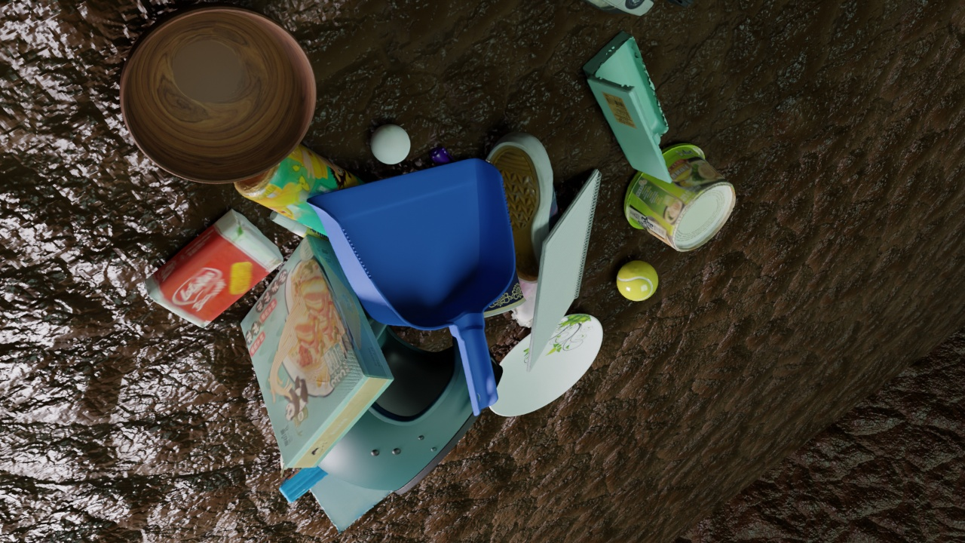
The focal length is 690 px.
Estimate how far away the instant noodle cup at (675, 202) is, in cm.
100.2
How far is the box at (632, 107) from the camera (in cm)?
84.5
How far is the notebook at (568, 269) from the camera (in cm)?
95.6
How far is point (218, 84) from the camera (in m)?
0.525
